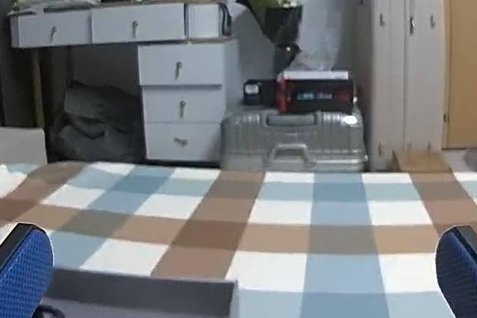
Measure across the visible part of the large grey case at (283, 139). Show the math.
Actual size ~ 46.1 cm
Endpoints: (222, 138), (363, 142)
Apparent size = sqrt((363 - 222)**2 + (142 - 138)**2) = 141 px
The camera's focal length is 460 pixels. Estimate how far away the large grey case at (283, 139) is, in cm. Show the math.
Depth = focal length * actual size / apparent size = 460 * 46.1 / 141 = 150.4 cm
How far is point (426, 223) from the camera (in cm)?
43.2
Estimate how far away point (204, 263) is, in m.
0.38
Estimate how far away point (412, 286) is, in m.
0.32
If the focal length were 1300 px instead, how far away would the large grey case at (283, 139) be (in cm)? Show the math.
Depth = focal length * actual size / apparent size = 1300 * 46.1 / 141 = 425.0 cm
